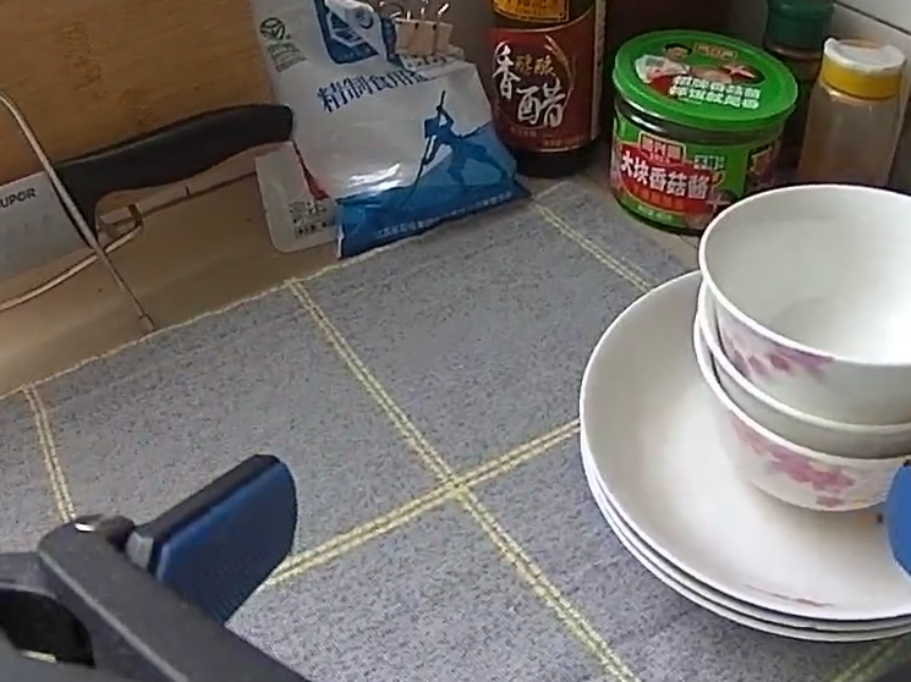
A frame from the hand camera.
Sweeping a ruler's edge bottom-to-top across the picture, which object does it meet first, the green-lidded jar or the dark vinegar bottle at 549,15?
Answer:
The green-lidded jar.
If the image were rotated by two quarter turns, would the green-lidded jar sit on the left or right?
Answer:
Left.
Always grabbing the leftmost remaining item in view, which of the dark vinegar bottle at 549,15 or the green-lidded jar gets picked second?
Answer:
The green-lidded jar.
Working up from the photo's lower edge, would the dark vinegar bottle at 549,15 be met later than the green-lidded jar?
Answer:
Yes.
